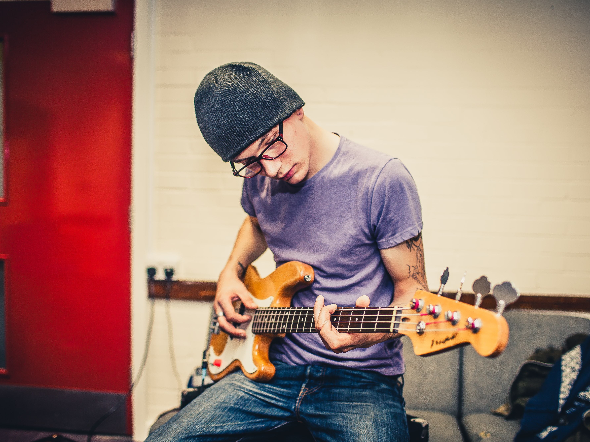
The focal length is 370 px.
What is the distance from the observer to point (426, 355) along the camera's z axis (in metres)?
0.92

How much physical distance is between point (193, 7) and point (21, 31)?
1037 millimetres

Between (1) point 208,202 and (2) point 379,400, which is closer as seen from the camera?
(2) point 379,400

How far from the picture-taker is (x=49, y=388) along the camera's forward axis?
7.62ft

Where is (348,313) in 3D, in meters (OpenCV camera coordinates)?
(0.16, 0.28, 1.11)

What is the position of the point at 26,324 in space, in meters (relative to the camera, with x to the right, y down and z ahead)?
(-1.67, 0.65, 2.32)

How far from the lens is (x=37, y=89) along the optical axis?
220 cm

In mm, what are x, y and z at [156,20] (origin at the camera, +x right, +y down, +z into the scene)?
(-793, -1147, 2125)

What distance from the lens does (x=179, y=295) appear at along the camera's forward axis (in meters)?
2.21

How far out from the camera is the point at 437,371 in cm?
194

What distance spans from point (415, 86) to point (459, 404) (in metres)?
1.71

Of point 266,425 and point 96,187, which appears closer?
point 266,425

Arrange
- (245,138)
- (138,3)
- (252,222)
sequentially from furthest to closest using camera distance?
1. (138,3)
2. (252,222)
3. (245,138)

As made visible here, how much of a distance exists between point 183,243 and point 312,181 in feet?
3.86

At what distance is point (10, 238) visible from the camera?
2.27m

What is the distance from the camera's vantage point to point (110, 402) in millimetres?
2291

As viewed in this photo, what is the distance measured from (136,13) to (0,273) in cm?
179

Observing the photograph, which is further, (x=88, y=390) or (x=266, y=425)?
(x=88, y=390)

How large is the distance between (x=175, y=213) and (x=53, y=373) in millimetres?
1283

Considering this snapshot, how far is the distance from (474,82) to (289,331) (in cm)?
167

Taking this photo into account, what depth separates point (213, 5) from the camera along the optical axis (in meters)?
2.09

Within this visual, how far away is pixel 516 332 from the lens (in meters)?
1.93

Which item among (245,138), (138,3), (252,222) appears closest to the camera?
(245,138)
